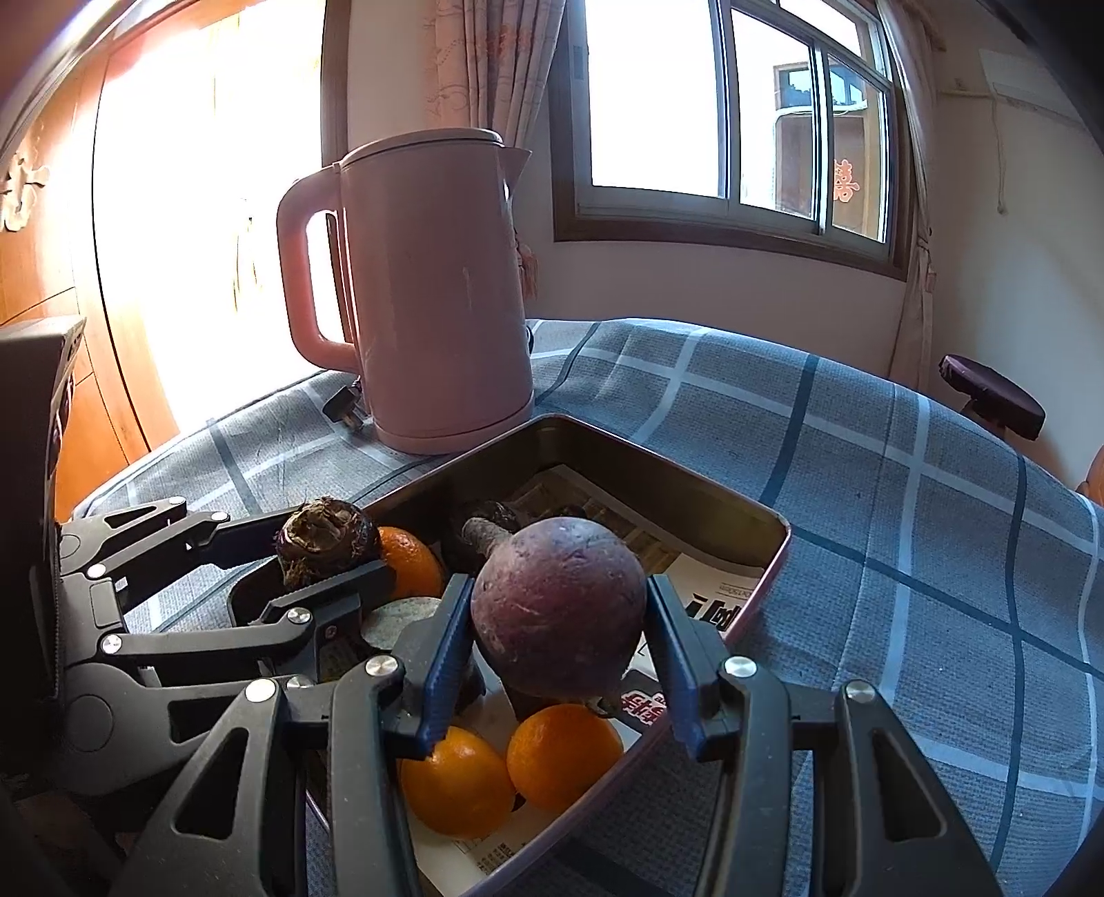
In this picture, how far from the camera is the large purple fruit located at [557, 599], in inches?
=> 3.6
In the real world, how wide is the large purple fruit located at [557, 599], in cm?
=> 4.2
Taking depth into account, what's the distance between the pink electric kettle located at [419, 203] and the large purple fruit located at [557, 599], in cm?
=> 25.2
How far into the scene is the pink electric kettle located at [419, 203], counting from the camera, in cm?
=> 21.8
